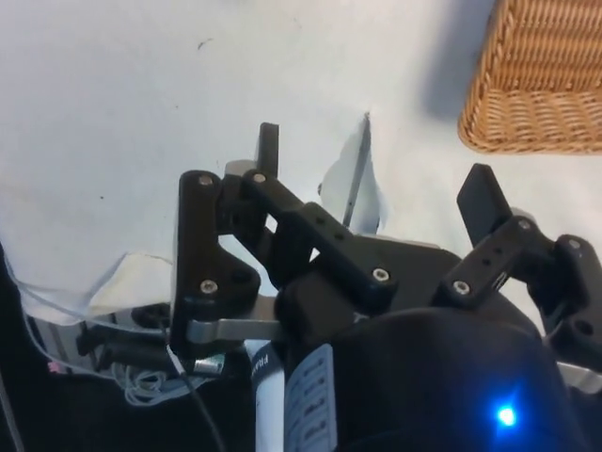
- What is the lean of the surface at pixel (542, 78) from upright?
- 88°
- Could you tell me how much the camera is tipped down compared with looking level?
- 43°
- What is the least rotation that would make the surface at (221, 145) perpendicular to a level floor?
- 90°
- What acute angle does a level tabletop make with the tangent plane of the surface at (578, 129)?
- 70°
